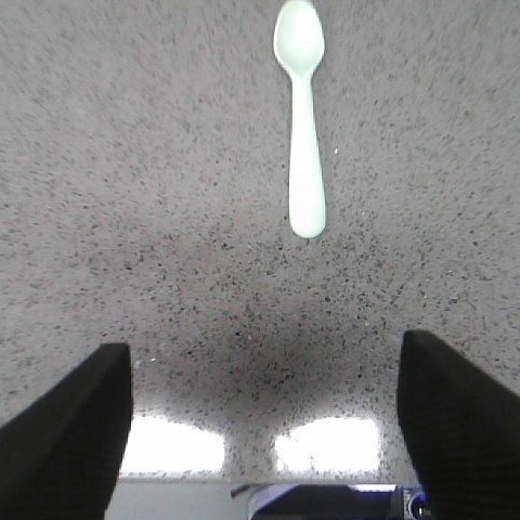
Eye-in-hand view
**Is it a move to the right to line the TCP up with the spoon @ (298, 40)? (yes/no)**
Yes

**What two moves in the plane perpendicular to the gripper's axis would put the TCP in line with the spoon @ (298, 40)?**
0.026m right, then 0.062m up

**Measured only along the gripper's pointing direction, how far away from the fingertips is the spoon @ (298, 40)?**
0.260m

